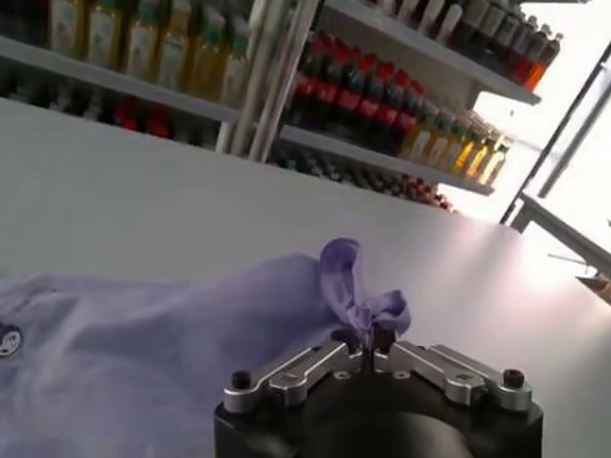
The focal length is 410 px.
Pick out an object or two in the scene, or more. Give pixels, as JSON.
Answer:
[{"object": "shirt", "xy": [357, 289]}]

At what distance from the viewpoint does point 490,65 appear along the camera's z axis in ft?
4.22

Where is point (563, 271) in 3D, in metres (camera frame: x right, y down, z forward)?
(0.500, 0.083, 0.754)

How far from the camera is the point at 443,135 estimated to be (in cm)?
131.0

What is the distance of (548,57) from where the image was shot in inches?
51.33

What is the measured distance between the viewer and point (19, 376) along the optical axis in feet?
0.75

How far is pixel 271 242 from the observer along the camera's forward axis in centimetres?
44.5

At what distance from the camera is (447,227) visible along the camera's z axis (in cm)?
71.0

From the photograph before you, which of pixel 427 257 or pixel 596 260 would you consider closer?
pixel 427 257

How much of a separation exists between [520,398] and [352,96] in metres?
1.11

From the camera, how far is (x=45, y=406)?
21.8 centimetres

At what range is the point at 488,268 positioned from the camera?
0.62m

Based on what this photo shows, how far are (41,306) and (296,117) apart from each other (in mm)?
975

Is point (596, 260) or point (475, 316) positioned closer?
point (475, 316)

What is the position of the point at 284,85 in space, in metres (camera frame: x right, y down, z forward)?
(-0.047, -0.334, 0.968)

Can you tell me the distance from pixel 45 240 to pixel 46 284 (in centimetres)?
5.6

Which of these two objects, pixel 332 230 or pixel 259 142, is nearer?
pixel 332 230

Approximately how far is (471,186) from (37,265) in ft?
4.57
